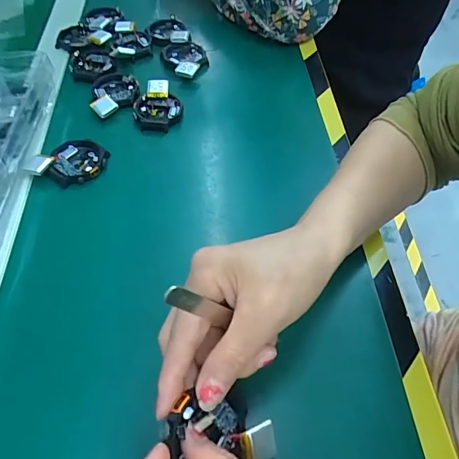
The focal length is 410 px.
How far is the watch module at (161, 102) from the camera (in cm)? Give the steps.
Endpoints: (158, 79), (158, 131)
True span ≈ 5.3 cm
Span in pixels = 131 - 79 = 52 px
Distance = focal length × true span / span in pixels = 410 × 5.3 / 52 = 41.8 cm
